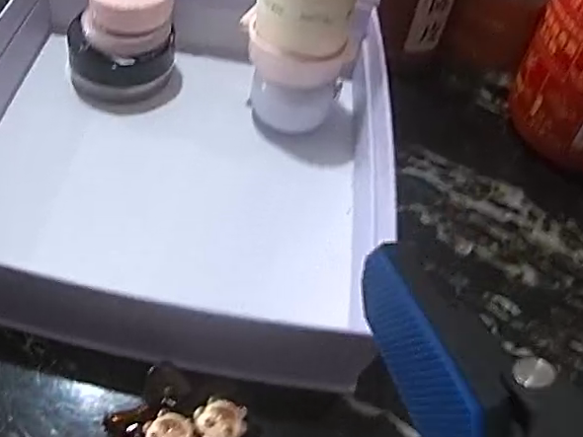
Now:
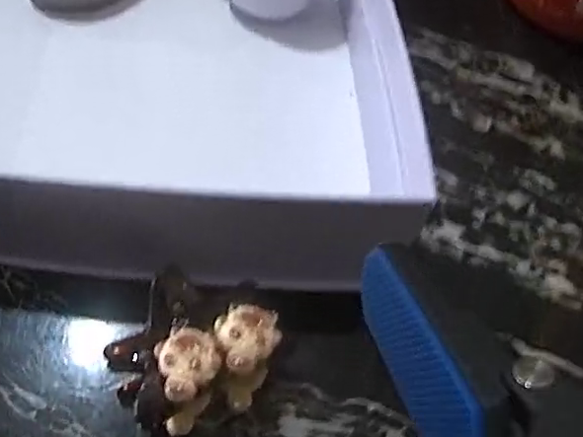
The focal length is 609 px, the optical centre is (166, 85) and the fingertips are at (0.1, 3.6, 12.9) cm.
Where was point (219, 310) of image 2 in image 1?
[200, 402]
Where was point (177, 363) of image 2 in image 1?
out of view
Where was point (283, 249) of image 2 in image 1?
[262, 354]
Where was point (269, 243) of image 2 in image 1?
[251, 349]
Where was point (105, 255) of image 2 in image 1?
[115, 337]
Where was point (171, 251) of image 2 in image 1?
[169, 344]
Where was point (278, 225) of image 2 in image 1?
[259, 338]
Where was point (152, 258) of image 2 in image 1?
[154, 345]
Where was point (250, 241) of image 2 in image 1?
[236, 345]
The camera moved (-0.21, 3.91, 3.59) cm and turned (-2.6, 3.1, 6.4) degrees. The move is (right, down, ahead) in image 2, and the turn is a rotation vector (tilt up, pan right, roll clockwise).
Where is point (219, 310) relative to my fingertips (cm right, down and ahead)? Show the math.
In image 1: (200, 402)
Lens distortion: too large to triangulate
Depth ≈ 18.6 cm
Right of the camera ≈ 1.7 cm
Down from the camera ≈ 7.3 cm
Offset = (right, down, depth) - fingertips = (1.7, 7.3, 18.6) - (0.1, 3.6, 12.9) = (1.6, 3.7, 5.7) cm
If I closed now, would that point be between the fingertips? no
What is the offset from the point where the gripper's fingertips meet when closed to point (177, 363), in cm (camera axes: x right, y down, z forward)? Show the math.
In image 1: out of view, so can't triangulate
Depth ≈ 16.1 cm
Right of the camera ≈ 0.3 cm
Down from the camera ≈ 8.0 cm
Offset = (right, down, depth) - fingertips = (0.3, 8.0, 16.1) - (0.1, 3.6, 12.9) = (0.2, 4.4, 3.2) cm
If I closed now, would that point be between the fingertips? no
